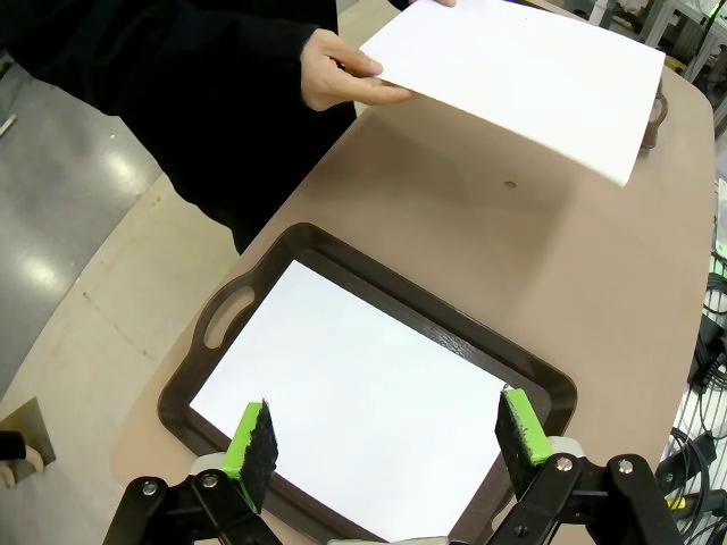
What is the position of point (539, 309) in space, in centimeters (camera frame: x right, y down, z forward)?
(21.5, 4.0, 46.4)

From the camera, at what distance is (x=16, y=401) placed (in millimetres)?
1253

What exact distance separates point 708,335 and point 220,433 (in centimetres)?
83.2

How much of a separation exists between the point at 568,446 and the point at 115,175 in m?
2.032

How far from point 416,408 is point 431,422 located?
2.3 centimetres

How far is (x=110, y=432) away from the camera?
4.000 ft

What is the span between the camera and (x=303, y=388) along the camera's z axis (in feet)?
1.414

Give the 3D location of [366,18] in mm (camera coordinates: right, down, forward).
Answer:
(28, -1423, 1963)

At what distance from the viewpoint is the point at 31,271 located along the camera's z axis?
1478 millimetres

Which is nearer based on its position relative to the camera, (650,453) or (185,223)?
(650,453)

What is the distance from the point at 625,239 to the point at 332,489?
0.503m

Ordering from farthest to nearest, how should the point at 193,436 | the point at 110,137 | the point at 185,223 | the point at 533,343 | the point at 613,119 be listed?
the point at 110,137 > the point at 185,223 > the point at 533,343 > the point at 193,436 > the point at 613,119

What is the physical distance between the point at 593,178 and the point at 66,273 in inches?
74.05

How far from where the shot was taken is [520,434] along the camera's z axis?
10.5 centimetres

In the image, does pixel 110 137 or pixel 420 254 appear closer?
pixel 420 254

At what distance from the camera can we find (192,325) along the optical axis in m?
0.441

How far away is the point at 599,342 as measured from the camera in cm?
44.7

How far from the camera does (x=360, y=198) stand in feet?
1.721

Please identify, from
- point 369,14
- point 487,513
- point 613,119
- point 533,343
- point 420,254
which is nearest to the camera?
point 613,119

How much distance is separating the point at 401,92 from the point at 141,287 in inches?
54.45

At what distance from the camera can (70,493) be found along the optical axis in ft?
3.697

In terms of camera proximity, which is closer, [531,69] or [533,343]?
[531,69]

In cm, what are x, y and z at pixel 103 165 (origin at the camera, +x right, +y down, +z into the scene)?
(-125.2, -54.0, 167.6)
